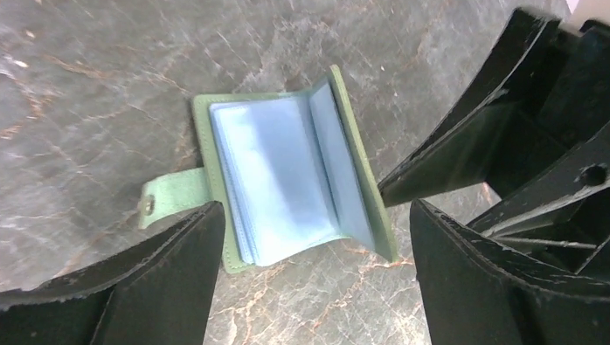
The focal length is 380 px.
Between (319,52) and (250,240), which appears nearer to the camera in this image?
(250,240)

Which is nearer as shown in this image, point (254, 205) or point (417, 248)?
point (417, 248)

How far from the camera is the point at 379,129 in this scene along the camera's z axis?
0.294 metres

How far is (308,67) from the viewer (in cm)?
26.7

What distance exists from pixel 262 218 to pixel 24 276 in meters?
0.116

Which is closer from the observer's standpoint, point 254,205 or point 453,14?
point 254,205

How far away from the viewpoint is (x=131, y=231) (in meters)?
0.199

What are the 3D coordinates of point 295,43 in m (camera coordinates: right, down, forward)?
(-0.006, -0.091, 0.264)

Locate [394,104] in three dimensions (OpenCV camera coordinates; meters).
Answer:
(0.074, -0.056, 0.305)

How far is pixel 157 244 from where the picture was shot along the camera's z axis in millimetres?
103

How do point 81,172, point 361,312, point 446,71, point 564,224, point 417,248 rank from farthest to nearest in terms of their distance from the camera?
point 446,71 > point 361,312 > point 81,172 > point 564,224 > point 417,248

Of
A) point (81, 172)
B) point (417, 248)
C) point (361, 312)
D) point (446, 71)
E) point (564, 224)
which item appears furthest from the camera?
point (446, 71)

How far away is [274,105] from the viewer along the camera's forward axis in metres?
0.245

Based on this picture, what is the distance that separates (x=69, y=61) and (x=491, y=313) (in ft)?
0.704

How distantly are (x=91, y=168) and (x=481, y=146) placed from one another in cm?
20.3

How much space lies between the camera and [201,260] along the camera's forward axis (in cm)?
11.9

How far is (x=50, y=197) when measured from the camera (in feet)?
0.602

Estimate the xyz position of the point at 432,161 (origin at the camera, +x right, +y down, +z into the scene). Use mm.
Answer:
(66, -6, 192)

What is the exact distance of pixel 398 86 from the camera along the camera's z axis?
31.0 cm

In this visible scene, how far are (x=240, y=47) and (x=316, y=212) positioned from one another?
11.7 cm

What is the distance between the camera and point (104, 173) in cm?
19.6

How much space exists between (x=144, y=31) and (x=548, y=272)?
0.221 meters

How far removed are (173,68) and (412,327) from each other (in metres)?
0.248
